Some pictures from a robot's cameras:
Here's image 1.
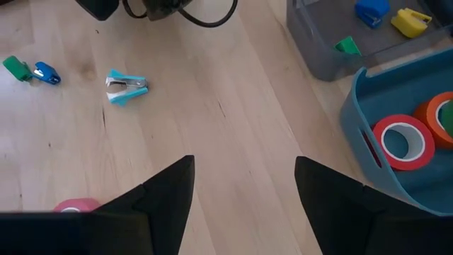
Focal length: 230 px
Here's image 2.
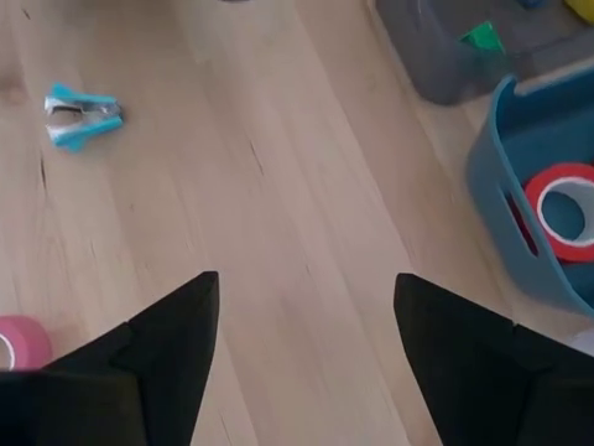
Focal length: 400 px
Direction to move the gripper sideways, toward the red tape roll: right.
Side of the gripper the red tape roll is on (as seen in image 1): right
